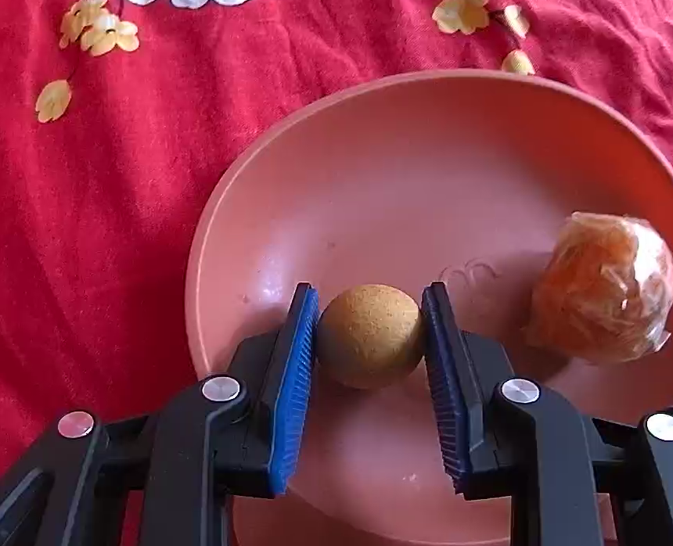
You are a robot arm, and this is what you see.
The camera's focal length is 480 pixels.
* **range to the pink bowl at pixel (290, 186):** 13.1 centimetres
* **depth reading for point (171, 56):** 15.4 centimetres
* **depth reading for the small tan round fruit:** 10.8 centimetres
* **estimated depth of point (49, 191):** 13.4 centimetres
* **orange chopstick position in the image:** no orange chopstick in view
